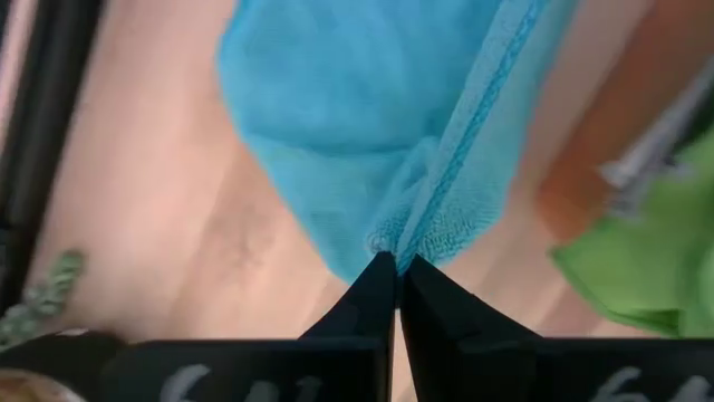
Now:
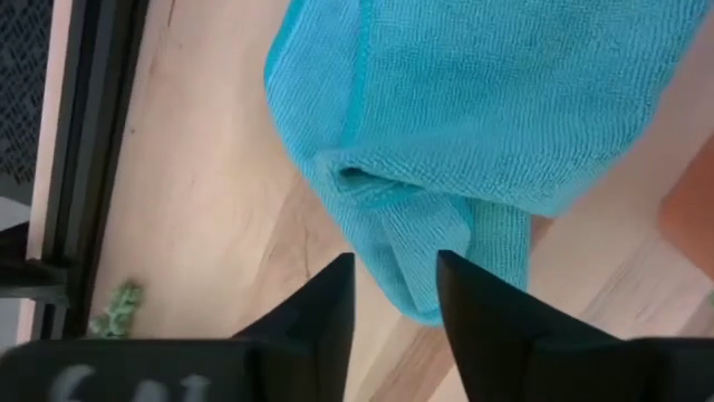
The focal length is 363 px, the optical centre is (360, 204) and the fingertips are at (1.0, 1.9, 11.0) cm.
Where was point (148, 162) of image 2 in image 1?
[100, 137]
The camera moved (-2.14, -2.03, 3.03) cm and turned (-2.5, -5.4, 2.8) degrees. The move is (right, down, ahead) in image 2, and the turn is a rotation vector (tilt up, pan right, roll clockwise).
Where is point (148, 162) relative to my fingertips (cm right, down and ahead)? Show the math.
Match in image 1: (100, 137)
Lens distortion: small
Without the rotation = (100, 137) rotated by (2.5, 5.4, -2.8) degrees = (144, 136)
Disparity in y = 136 − 162 = -26 px
Pixels from centre = 136 − 204 = -68 px
Depth = (focal length × move down − pixels from centre × move ahead) ÷ disparity = (363 × (-2.03) − (-68) × 3.03) ÷ (-26) = (-736.89 − (-206.04)) ÷ (-26) = -530.85 ÷ (-26) = 20.4 cm
Right of the camera = (x − centre x) × depth ÷ focal length = (148 − 360) × 20.4 ÷ 363 = -11.9 cm
Down from the camera = (y − centre y) × depth ÷ focal length = (162 − 204) × 20.4 ÷ 363 = -2.4 cm
Offset = (right, down, depth) − fingertips = (-11.9, -2.4, 20.4) − (1.0, 1.9, 11.0) = (-12.9, -4.3, 9.4) cm
Between the fingers? no
